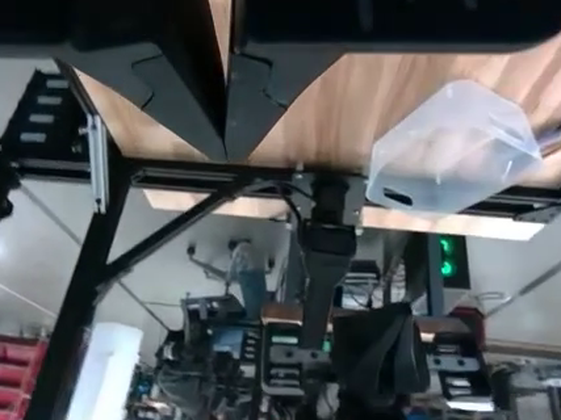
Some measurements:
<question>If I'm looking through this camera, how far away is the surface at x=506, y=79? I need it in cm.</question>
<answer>51</answer>
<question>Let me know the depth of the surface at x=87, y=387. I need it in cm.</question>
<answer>451</answer>
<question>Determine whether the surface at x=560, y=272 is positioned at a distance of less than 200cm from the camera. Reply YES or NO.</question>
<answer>NO</answer>
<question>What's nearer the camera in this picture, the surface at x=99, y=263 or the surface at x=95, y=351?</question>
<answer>surface at x=99, y=263</answer>
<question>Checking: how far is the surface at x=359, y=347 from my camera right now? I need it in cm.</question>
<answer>33</answer>
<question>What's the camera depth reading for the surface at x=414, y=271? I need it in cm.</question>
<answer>211</answer>
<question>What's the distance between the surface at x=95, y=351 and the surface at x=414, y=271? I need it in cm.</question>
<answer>401</answer>
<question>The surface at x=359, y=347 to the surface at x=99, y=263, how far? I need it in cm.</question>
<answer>46</answer>
